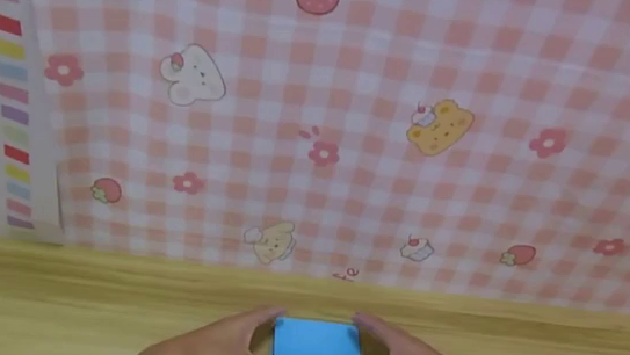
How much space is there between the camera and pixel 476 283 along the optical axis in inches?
29.37

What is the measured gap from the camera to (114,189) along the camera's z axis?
69.4 cm

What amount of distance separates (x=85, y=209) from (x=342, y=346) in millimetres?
365

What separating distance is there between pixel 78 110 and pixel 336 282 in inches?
15.03

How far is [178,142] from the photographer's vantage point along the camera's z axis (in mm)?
647

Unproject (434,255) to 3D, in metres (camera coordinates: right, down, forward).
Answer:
(0.150, 0.108, 0.724)

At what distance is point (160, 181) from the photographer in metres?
0.676

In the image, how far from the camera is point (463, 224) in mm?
696

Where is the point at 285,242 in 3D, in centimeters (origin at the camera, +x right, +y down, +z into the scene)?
(-3.8, 9.2, 73.3)

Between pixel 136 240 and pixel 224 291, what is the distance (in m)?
0.135

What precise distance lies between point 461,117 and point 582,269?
28.9cm

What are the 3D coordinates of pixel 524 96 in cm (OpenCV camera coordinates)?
(20.7, -8.7, 60.3)

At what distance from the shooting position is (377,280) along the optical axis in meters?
0.748

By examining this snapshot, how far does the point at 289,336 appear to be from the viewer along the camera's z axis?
646mm

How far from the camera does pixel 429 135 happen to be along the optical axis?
2.050ft

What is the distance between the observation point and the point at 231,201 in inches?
27.34
